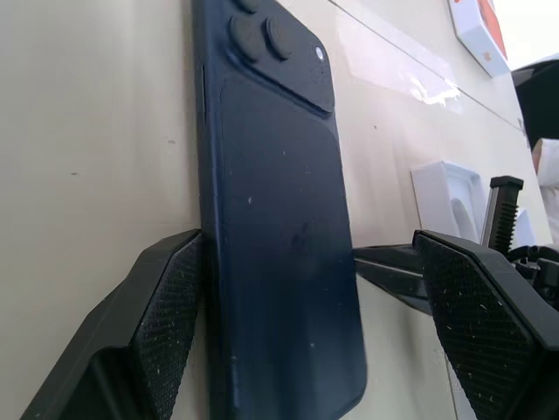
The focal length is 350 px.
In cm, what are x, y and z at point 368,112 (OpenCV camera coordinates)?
(5.5, -6.1, 21.1)

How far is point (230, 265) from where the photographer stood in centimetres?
9.5

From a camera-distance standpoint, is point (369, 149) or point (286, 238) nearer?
point (286, 238)

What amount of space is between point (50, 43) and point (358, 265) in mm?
135

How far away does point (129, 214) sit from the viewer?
3.58 inches

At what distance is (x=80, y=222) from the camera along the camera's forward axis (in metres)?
0.083

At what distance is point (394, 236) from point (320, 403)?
0.117 meters

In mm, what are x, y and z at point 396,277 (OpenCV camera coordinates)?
(49, 28, 143)

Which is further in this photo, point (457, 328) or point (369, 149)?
point (369, 149)

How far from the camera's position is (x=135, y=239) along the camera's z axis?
0.296 ft

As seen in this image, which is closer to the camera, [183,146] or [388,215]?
[183,146]

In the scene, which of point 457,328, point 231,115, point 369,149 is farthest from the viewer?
point 369,149

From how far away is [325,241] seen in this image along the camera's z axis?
135mm

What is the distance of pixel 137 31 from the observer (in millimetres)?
104

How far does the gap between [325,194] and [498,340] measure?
0.087 meters

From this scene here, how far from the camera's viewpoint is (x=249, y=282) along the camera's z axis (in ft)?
0.323

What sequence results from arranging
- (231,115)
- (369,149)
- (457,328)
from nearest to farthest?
(457,328) < (231,115) < (369,149)

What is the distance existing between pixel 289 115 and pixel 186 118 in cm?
4.0

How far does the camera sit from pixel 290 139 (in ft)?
0.420

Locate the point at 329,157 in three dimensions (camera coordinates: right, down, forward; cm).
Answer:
(2.2, -2.3, 15.0)

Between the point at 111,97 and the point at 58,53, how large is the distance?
0.016 m

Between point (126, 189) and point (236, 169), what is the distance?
0.031m

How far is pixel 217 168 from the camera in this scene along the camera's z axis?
3.95 inches
